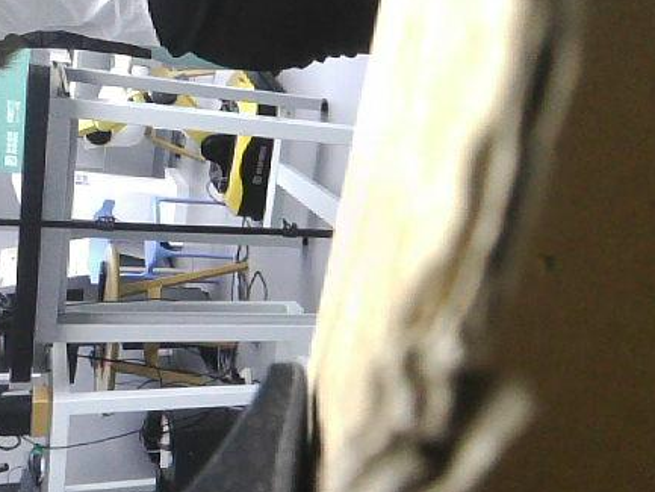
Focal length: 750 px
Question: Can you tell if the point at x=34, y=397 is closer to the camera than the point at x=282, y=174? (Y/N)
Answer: Y

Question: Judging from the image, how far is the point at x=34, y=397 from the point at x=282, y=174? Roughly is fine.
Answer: Around 1.2 m, point to point.

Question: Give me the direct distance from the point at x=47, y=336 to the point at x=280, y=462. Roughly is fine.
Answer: That's roughly 1.8 m.

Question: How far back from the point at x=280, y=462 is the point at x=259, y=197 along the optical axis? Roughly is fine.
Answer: 2.7 m.

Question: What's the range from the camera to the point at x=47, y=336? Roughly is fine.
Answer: Estimated at 1.8 m.

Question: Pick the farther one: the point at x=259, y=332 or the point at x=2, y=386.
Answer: The point at x=259, y=332 sits farther back.

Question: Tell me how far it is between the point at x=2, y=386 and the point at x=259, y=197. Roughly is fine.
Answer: Best guess: 1.3 m.

